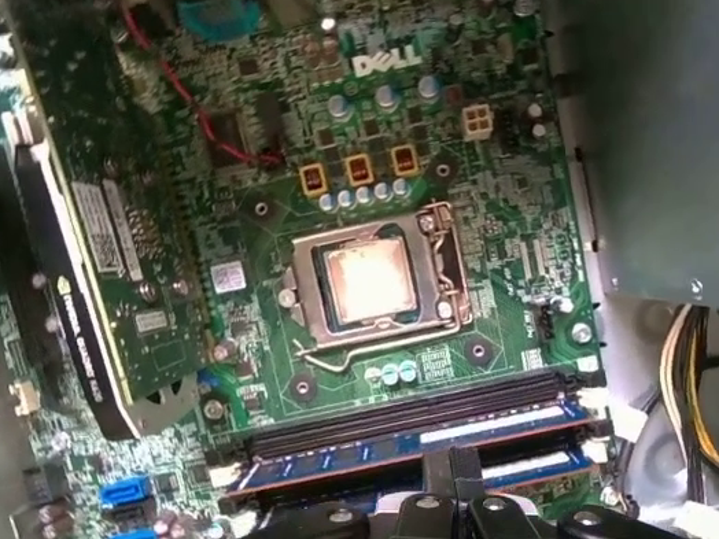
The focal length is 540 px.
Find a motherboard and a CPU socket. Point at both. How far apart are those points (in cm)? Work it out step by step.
Motherboard: at (310, 274), depth ≈ 21.9 cm
CPU socket: at (373, 287), depth ≈ 21.9 cm
Gap in the image plane ≈ 2.6 cm
Depth gap = 21.9 - 21.9 = 0.0 cm
Straight-line distance = √(gap in the image plane² + depth gap²) = √(2.6² + 0.0²) = 2.6 cm
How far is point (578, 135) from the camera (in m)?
0.22
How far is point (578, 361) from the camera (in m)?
0.23
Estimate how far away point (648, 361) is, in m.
0.24
